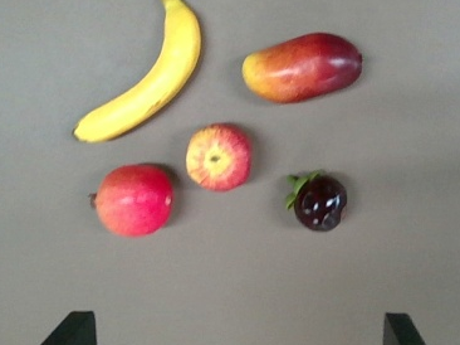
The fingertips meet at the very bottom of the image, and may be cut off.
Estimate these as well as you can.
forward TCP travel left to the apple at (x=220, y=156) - 33 cm
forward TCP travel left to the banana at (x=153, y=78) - 35 cm
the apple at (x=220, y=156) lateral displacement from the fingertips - 4 cm left
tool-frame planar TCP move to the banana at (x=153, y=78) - 11 cm left, 11 cm up
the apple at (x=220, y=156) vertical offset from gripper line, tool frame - 3 cm up
